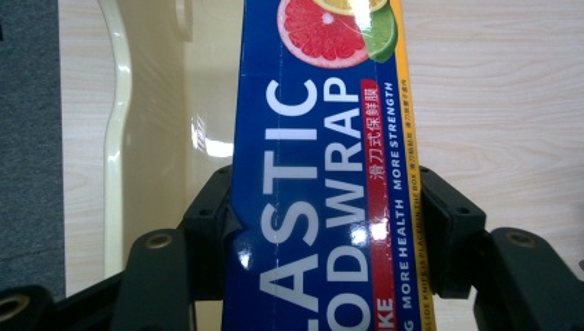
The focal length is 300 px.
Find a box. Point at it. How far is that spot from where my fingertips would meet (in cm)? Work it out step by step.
Where the fingertips would meet: pixel (317, 185), depth: about 11.4 cm
Box: pixel (327, 264), depth: about 7.8 cm
Ahead = object depth - fingertip depth = 7.8 - 11.4 = -3.6 cm
Right of the fingertips: about 0.0 cm
Down from the fingertips: about 1.8 cm
Total distance = sqrt(ahead^2 + right^2 + down^2) = sqrt((-3.6)^2 + 0.0^2 + 1.8^2) = 4.0 cm
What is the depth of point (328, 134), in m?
0.088
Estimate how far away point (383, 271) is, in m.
0.078
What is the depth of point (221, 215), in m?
0.077
